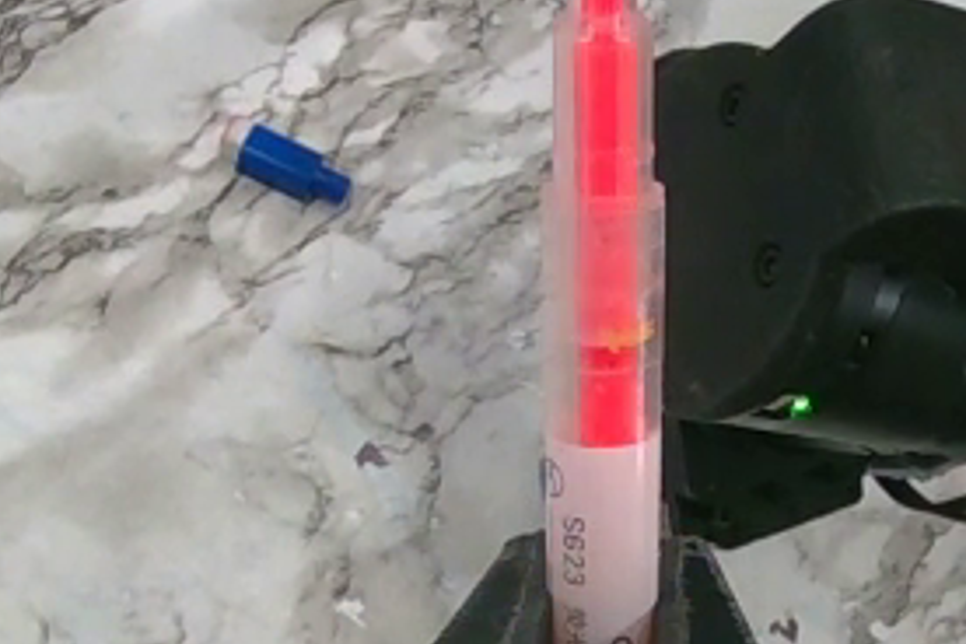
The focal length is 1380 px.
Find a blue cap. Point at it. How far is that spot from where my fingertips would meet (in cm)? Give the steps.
Where the fingertips would meet: at (614, 569), depth ≈ 14.9 cm
Blue cap: at (271, 159), depth ≈ 41.1 cm
Ahead = object depth − fingertip depth = 41.1 − 14.9 = 26.2 cm
Right of the fingertips ≈ -11.5 cm
Down from the fingertips ≈ -9.0 cm
Straight-line distance = √(ahead² + right² + down²) = √(26.2² + (-11.5)² + (-9.0)²) = 30.0 cm
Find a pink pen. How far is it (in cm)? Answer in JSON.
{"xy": [607, 201], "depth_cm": 10.8}
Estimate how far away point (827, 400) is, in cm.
20.4
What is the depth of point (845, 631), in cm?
43.3
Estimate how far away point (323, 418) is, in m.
0.396
